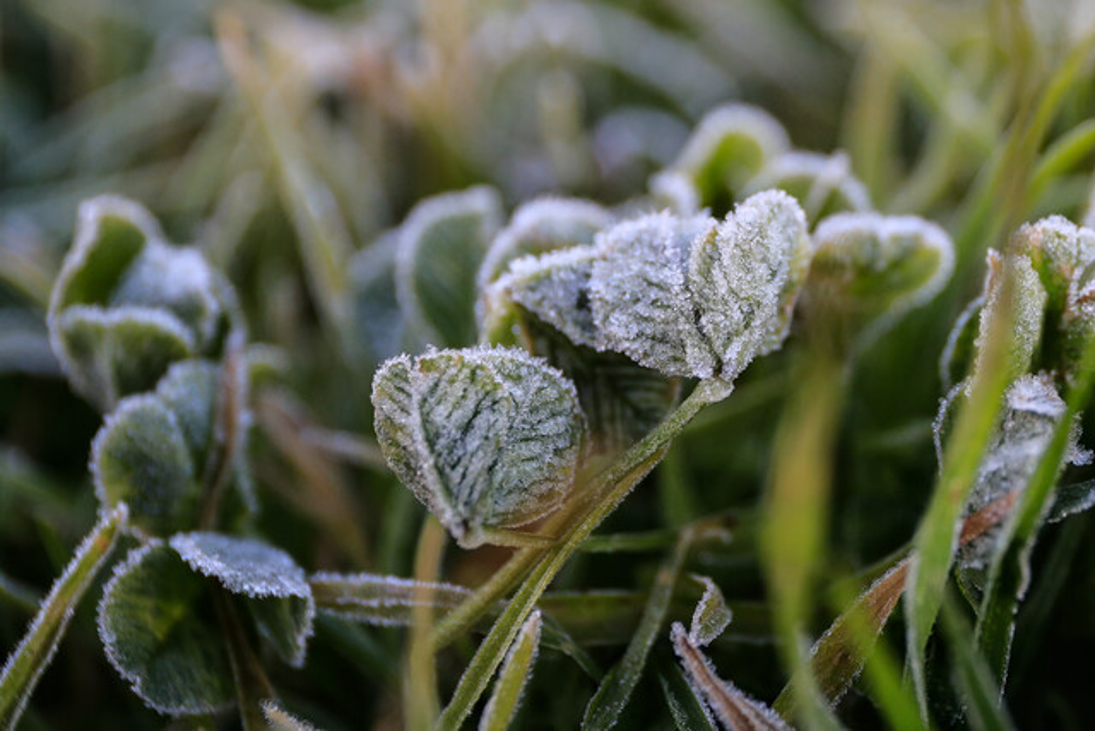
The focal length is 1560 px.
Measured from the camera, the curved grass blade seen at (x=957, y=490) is 0.10 metres away.
